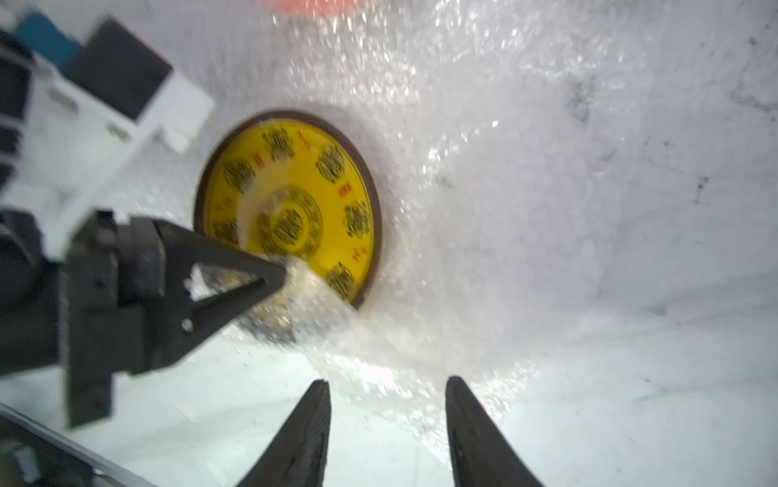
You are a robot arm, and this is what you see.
Q1. Grasp planning: width of the yellow plate?
A) 40 cm
B) 5 cm
C) 10 cm
D) 20 cm
A1. C

Q2. What's the distance from my viewpoint to the yellow plate?
A) 7 cm
B) 14 cm
C) 21 cm
D) 10 cm
A2. C

